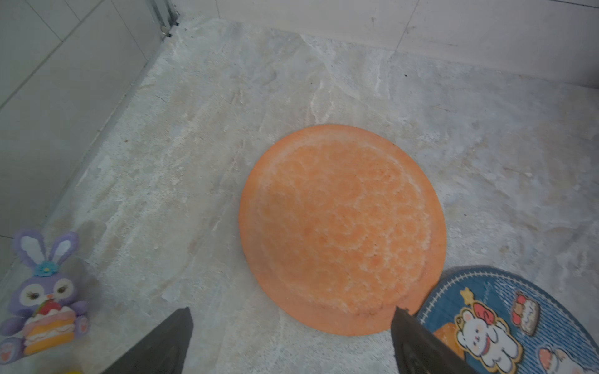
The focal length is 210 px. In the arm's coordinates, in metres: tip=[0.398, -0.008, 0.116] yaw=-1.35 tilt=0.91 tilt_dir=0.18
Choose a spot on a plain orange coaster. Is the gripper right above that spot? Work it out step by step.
Plain orange coaster: pixel (340, 227)
Where the gripper would land: (289, 304)
Gap right in the picture ≈ 0.050 m
Gap up in the picture ≈ 0.063 m
Picture right, in the arm's axes = (cos(yaw), sin(yaw)) = (cos(-1.35), sin(-1.35)) = (0.219, -0.976)
Picture up, in the arm's axes = (-sin(yaw), cos(yaw)) = (0.976, 0.219)
Move = gap right * picture right + gap up * picture up = 0.050 * (0.219, -0.976) + 0.063 * (0.976, 0.219) = (0.072, -0.035) m
New position = tip + move = (0.398, -0.008) + (0.072, -0.035) = (0.470, -0.043) m
Length of the move = sqrt(0.072^2 + (-0.035)^2) = 0.080 m
Lined up (within 0.02 m)? 0.080 >= 0.02, so no
